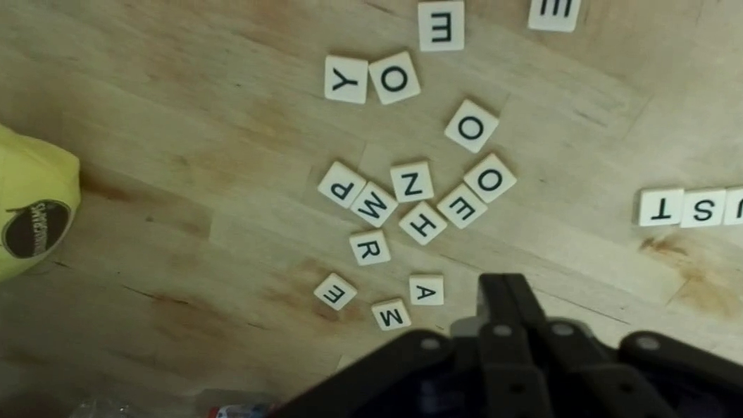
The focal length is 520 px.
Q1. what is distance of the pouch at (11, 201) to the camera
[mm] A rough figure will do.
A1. 235 millimeters

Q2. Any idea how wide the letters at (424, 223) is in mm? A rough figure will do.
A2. 19 millimeters

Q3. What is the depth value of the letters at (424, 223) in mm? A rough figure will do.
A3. 264 millimeters

